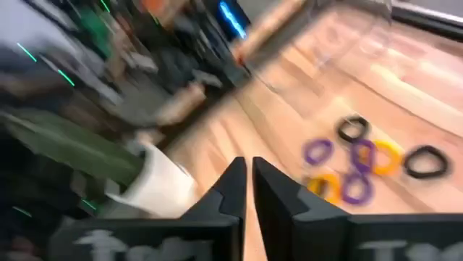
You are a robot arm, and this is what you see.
How far are the pincers' tips from the black keychain at [427, 148] (m)? A rough figure will do.

0.35 m.

How far does the purple spring keychain at [319, 142] sit from the gripper fingertips (m)? A rough figure will do.

0.37 m.

